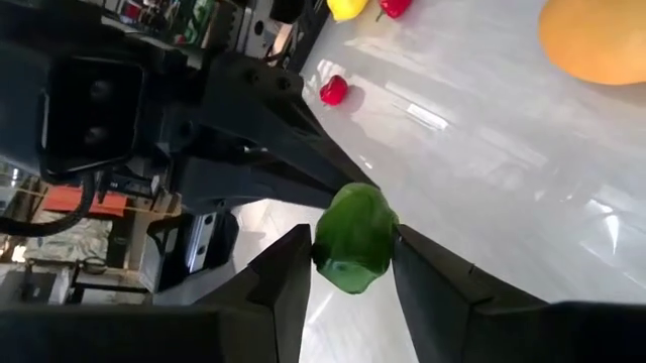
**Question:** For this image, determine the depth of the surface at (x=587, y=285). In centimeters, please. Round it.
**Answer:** It's about 16 centimeters away.

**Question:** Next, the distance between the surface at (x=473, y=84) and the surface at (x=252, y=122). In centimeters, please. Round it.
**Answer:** Looks like 19 centimeters.

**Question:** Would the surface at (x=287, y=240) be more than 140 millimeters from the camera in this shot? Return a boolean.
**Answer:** False

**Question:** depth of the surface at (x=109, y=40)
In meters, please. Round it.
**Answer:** The depth is 0.12 meters.

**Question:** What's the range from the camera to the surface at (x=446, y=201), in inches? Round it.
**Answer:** Somewhere near 9 inches.

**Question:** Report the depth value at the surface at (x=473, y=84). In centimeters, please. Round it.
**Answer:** I'd say 24 centimeters.

